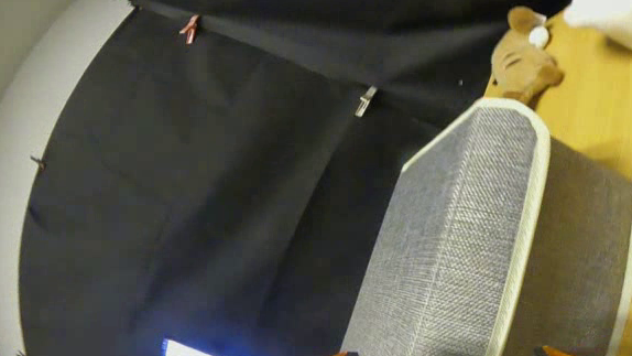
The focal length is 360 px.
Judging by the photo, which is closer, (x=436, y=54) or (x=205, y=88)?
(x=436, y=54)

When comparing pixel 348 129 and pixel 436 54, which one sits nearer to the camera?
pixel 436 54

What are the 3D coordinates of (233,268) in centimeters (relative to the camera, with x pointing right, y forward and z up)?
(-25.9, 103.6, -29.2)

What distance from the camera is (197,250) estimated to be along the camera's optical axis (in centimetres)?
105.9

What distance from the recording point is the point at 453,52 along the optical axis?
2.918 feet

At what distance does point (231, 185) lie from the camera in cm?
110.5

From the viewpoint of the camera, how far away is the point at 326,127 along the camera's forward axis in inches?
44.81

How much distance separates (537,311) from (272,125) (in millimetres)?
1054

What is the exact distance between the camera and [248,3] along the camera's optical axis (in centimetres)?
103.1

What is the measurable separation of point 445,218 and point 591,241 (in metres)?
0.121

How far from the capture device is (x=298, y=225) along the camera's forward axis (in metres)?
1.061

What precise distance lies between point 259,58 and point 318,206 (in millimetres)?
644

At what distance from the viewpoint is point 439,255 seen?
0.190 metres

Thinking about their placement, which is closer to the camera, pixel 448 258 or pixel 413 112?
pixel 448 258

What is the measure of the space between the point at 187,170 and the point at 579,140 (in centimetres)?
107.6

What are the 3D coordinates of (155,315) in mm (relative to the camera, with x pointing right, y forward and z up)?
(-560, 1012, -463)

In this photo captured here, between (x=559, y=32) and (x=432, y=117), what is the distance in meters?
0.614

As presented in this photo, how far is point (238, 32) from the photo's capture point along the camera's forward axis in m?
1.203

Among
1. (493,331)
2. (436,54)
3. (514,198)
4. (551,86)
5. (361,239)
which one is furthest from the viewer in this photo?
(361,239)

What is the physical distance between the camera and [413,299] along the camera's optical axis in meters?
0.201

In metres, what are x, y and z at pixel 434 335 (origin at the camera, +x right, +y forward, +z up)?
(0.059, 0.171, -0.098)

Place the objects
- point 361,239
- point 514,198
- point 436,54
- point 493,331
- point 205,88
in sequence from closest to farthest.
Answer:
point 493,331
point 514,198
point 436,54
point 361,239
point 205,88

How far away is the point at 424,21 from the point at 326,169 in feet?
1.832
